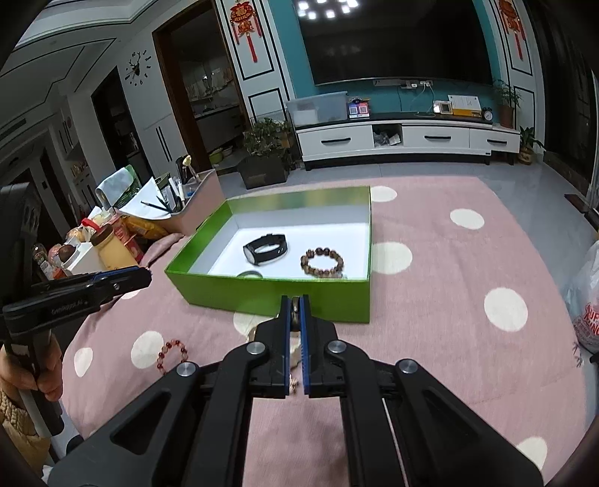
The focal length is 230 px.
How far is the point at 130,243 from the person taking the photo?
0.465 metres

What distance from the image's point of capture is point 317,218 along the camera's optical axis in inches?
16.16

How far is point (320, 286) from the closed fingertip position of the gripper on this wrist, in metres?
0.091

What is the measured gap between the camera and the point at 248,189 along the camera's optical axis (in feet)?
6.255

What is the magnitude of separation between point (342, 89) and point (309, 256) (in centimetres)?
191.5

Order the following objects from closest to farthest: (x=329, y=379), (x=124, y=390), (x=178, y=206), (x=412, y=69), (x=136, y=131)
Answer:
(x=329, y=379) → (x=124, y=390) → (x=178, y=206) → (x=412, y=69) → (x=136, y=131)

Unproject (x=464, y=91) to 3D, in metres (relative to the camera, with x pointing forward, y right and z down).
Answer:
(1.280, 1.488, -1.340)

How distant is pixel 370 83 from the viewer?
154.7cm

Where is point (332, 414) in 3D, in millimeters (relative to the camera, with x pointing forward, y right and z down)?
(171, 34, 160)

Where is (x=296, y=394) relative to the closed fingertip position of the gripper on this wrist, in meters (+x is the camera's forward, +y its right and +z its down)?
(0.066, -0.001, 0.115)

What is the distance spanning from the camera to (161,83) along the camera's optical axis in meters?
1.838

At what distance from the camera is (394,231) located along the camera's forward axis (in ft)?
1.174

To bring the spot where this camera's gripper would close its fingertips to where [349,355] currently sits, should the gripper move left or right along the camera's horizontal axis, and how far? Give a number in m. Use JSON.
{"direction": "right", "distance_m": 0.018}

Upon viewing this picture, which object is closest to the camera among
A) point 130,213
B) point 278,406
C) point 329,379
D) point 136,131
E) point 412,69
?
point 329,379

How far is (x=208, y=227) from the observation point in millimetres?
390

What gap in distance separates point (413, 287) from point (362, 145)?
165.3 centimetres

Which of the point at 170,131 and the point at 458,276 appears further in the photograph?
the point at 170,131

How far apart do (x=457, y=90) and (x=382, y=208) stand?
1.992m

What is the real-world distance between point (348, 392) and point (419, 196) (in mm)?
459

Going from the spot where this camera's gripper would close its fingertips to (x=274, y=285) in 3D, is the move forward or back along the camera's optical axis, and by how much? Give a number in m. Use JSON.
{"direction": "forward", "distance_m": 0.106}

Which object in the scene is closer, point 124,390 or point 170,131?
point 124,390

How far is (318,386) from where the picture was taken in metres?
0.065

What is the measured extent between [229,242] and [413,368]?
0.421 metres

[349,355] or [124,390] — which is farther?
[124,390]

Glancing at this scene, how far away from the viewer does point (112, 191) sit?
0.521m

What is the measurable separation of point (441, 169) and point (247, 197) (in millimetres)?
1676

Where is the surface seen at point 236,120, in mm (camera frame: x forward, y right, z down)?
(3442, -1027, -2094)
